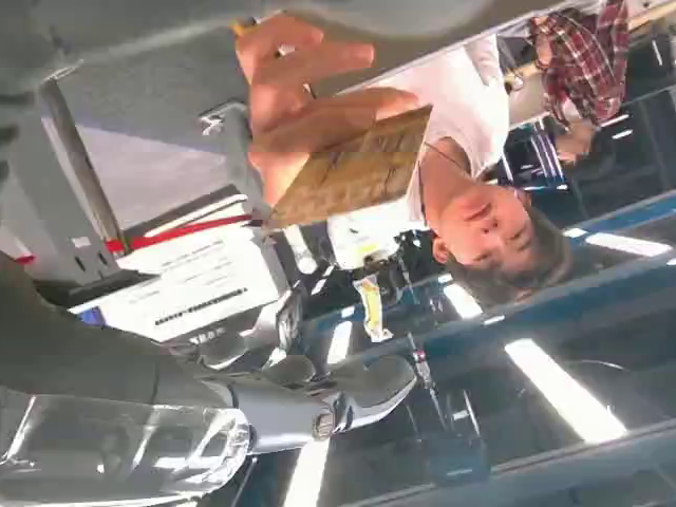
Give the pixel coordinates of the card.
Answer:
(351,169)

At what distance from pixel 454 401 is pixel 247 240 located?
179.10 inches

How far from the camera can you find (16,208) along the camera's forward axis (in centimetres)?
115.9

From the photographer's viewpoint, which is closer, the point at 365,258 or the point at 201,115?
the point at 365,258

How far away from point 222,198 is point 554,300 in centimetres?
369.2

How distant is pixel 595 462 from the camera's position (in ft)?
6.916

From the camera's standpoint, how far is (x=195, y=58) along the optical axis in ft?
8.189

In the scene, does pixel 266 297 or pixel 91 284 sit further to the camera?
pixel 266 297

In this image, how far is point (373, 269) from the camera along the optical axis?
211.0 centimetres

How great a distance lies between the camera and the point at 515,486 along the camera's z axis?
2.129 meters

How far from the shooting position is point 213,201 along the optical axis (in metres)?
5.435

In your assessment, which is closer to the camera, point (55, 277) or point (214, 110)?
point (55, 277)

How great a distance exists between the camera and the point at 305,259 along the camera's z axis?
6.920 ft

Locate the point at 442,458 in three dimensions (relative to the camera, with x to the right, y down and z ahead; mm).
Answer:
(460, 917, 2058)

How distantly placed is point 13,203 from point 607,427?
8.791 ft

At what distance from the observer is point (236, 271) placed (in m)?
6.355

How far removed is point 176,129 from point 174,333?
4142 mm

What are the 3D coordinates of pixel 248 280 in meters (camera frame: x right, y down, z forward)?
(-1.264, 0.381, 6.371)
